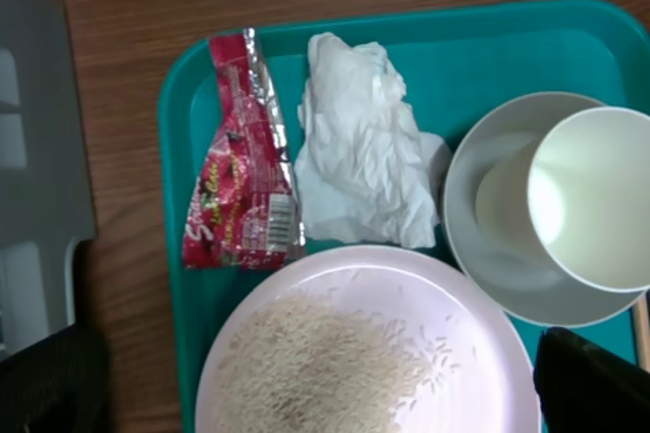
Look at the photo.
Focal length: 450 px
**Question:** Is the red wrapper on the gripper's right or left side?
**Answer:** left

**Question:** How far should the end effector advance along its axis to be level with the bowl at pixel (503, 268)? A rough figure will do.
**Answer:** 14 cm

**Question:** In which direction and by how much should the end effector translate sideways to align with the bowl? A rough figure will do.
**Answer:** right 10 cm

**Question:** Am I, at my fingertips, closer than 36 cm to the cup? Return a boolean.
**Answer:** true

**Question:** if the hand moves 12 cm straight ahead, does it still fall short of the red wrapper
Return a boolean.
**Answer:** true

